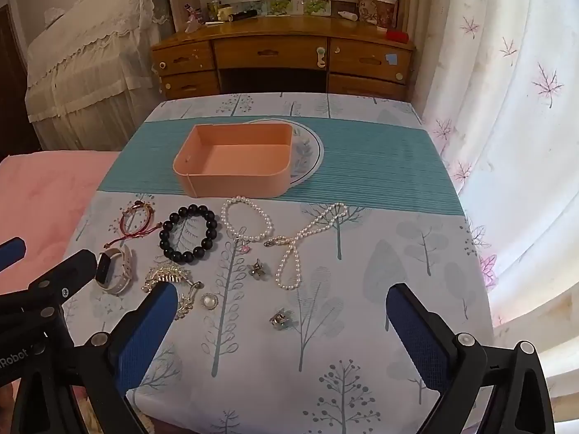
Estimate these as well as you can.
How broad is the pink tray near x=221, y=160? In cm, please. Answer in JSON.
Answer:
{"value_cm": 18.8}
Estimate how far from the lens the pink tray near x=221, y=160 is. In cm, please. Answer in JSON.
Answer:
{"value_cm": 42.4}
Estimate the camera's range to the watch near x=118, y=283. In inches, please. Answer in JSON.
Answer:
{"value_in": 10.9}
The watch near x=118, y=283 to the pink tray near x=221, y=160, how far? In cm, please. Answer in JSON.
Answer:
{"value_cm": 26.2}
